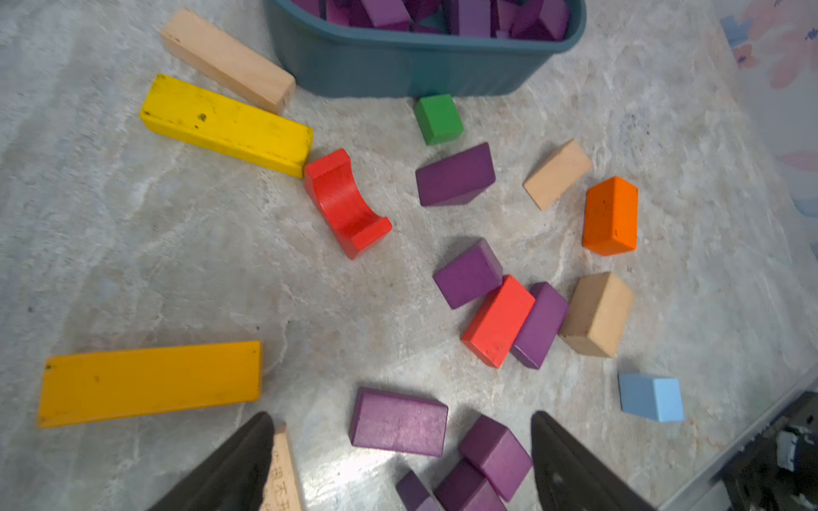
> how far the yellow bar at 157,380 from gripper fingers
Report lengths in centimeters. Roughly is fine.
The gap is 13 centimeters.
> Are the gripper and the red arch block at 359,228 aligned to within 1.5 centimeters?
No.
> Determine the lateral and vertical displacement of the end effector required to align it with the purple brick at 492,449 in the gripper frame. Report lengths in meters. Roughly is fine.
It's 0.05 meters right and 0.09 meters down.
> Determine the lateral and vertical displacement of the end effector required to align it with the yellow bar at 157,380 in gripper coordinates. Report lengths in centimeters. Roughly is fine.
In the gripper frame, pointing the fingers straight at the yellow bar at 157,380 calls for a shift of 12 centimeters left and 3 centimeters down.
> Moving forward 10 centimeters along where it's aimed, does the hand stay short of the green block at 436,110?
Yes.
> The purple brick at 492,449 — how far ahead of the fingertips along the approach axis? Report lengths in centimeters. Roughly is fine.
Around 5 centimeters forward.
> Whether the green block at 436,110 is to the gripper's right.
Yes.
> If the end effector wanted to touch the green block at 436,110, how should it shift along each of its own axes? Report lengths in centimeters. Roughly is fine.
Go 3 centimeters right, 8 centimeters up and 19 centimeters forward.
